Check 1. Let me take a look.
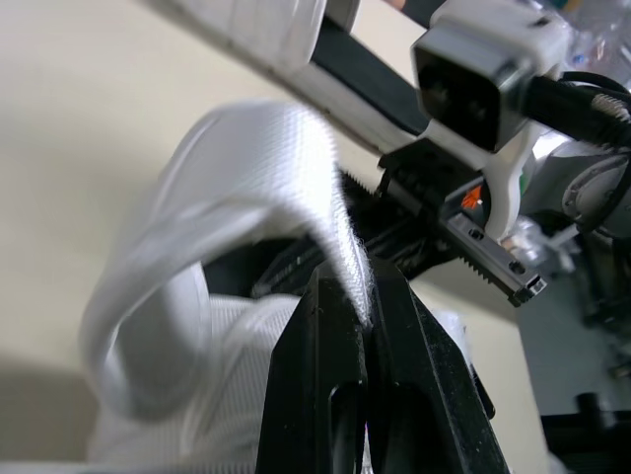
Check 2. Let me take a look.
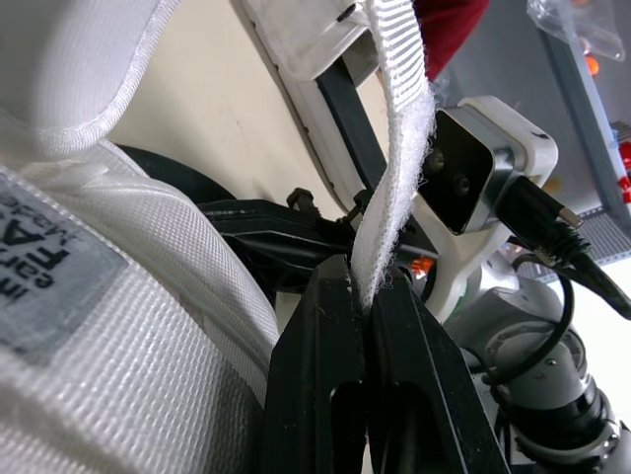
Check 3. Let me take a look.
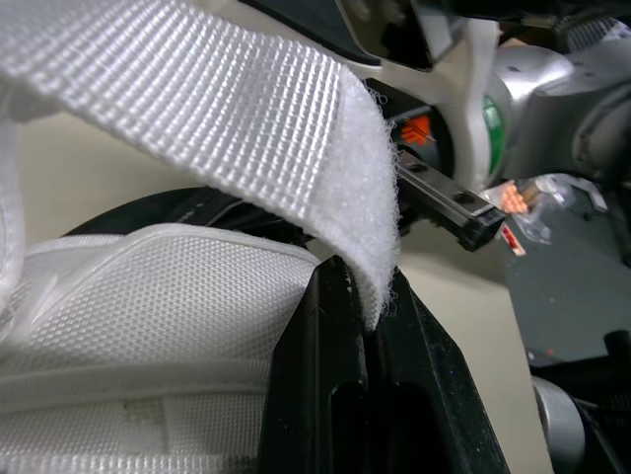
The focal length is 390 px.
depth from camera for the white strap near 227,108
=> It's about 2.2 in away.
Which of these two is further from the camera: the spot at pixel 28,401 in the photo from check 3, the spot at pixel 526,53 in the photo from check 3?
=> the spot at pixel 526,53 in the photo from check 3
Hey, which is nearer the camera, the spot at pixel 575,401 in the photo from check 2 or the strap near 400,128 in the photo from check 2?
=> The strap near 400,128 in the photo from check 2 is nearer.
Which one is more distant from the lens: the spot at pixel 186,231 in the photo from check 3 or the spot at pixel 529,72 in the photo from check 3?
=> Probably the spot at pixel 529,72 in the photo from check 3.
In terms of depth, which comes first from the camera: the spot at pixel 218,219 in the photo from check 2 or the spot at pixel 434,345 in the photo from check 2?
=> The spot at pixel 434,345 in the photo from check 2 sits closer.
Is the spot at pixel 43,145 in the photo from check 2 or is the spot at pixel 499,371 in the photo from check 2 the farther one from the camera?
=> It would be the spot at pixel 499,371 in the photo from check 2.
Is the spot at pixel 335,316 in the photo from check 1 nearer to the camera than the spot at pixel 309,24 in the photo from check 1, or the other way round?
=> The spot at pixel 335,316 in the photo from check 1 is nearer.
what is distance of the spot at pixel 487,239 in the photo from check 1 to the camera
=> It's roughly 6.2 in from the lens.
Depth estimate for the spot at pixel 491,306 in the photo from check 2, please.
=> It's roughly 8.5 in from the lens.
